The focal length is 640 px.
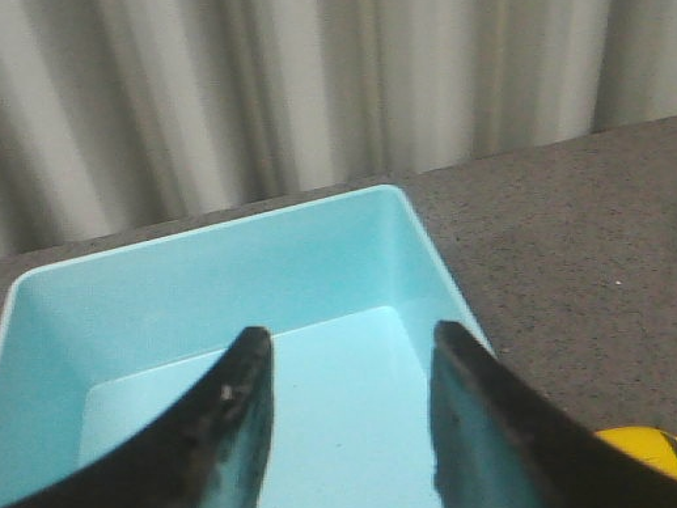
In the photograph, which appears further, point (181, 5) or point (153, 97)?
point (153, 97)

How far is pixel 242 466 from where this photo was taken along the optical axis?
91 mm

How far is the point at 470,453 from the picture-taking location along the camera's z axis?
98 mm

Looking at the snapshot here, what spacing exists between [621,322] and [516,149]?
242 millimetres

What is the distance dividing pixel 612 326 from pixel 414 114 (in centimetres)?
25.7

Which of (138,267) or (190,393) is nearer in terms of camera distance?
(190,393)

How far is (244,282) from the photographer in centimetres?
42.9

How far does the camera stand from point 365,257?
17.31 inches

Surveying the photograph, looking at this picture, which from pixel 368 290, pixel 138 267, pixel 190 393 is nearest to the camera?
pixel 190 393

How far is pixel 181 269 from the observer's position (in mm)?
412

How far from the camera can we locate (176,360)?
1.492 feet

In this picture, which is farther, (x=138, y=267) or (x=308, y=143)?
(x=308, y=143)

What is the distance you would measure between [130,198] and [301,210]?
24.4 centimetres

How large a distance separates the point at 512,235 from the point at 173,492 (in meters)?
0.499

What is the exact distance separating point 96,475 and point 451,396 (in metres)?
0.056

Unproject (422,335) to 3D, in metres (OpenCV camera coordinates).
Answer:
(0.053, 0.051, 0.408)

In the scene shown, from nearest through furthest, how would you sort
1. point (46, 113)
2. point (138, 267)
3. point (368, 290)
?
point (138, 267) < point (368, 290) < point (46, 113)

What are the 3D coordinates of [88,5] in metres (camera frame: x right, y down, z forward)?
(-0.195, -0.193, 0.499)

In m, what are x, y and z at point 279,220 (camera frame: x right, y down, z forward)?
(-0.037, -0.021, 0.409)

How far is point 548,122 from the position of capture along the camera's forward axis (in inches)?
24.31

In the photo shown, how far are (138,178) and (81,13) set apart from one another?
149 mm

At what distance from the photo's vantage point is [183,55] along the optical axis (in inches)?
19.91

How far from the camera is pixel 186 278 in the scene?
0.417 meters
